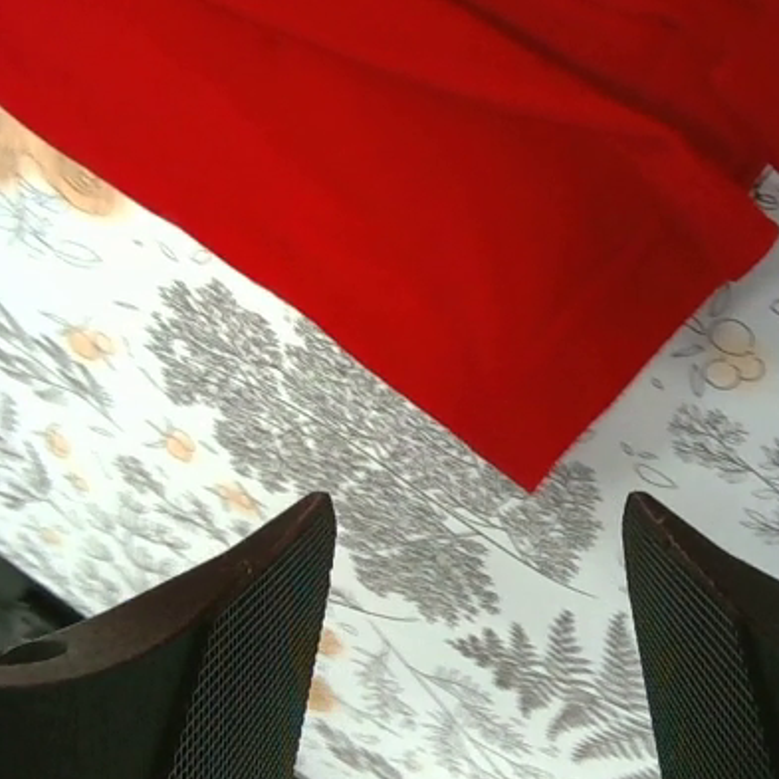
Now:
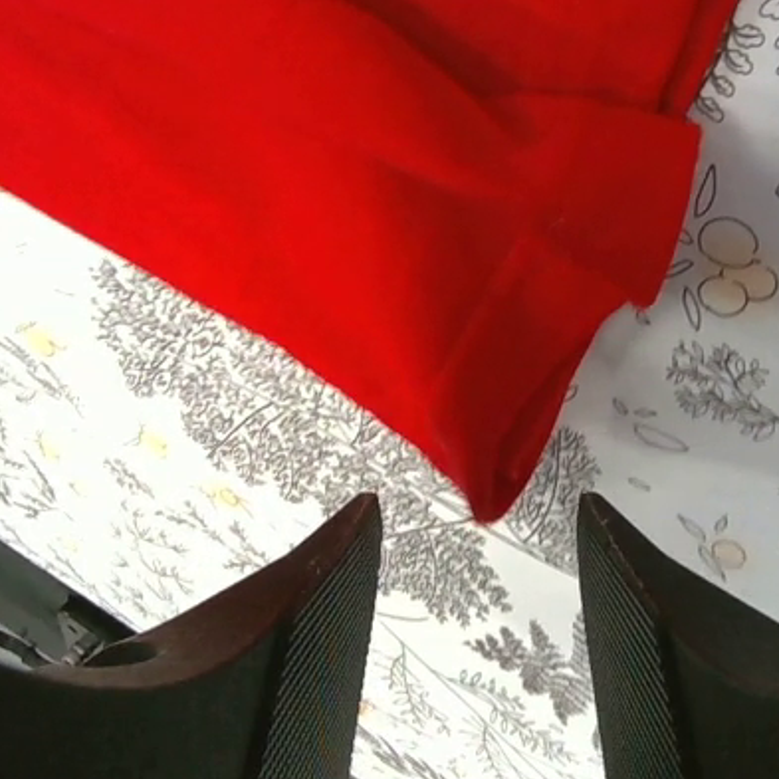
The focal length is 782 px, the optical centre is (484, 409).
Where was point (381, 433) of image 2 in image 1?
[414, 454]
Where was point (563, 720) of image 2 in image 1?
[526, 714]
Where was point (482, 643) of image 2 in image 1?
[465, 642]
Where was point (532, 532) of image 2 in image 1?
[533, 546]
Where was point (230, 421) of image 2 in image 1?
[268, 433]
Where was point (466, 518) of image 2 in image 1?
[476, 532]
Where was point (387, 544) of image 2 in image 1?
[395, 550]
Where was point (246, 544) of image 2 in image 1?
hidden
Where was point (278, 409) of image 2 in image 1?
[319, 426]
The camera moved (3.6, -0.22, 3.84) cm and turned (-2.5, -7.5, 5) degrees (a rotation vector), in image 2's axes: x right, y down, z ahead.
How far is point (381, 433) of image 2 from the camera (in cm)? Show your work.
Match in image 1: (414, 454)
Lens distortion: small
With the camera's turn undone = (414, 454) rotated by (2.5, 7.5, -5) degrees = (519, 421)
Disparity in x = 519 - 381 = 138 px
Pixels from centre = 519 - 484 = 35 px
Depth = (focal length * move right - pixels from centre * move ahead) / disparity = (782 * 3.6 - 35 * 3.84) / 138 = (2815.2 - 134.4) / 138 = 2680.8 / 138 = 19.4 cm
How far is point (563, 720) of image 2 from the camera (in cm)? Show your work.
Match in image 1: (526, 714)
Lens distortion: small
With the camera's turn undone = (526, 714) rotated by (2.5, 7.5, -5) degrees = (654, 671)
Disparity in x = 654 - 563 = 91 px
Pixels from centre = 654 - 484 = 170 px
Depth = (focal length * move right - pixels from centre * move ahead) / disparity = (782 * 3.6 - 170 * 3.84) / 91 = (2815.2 - 652.8) / 91 = 2162.4 / 91 = 23.8 cm
